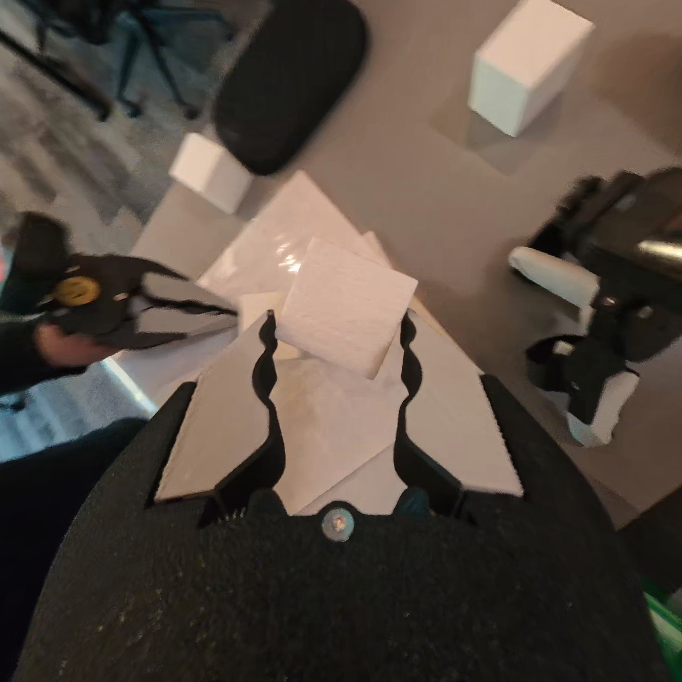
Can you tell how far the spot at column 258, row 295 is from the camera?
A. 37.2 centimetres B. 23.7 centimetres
B. 23.7 centimetres
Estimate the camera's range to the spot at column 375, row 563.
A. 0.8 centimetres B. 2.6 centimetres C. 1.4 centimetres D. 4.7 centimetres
D. 4.7 centimetres
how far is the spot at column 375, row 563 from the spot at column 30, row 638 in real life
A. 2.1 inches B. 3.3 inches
A. 2.1 inches
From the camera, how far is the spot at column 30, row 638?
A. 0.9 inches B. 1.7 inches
B. 1.7 inches
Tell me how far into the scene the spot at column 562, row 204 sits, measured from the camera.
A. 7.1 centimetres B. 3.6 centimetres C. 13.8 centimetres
C. 13.8 centimetres
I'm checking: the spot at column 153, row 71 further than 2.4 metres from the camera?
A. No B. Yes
A. No
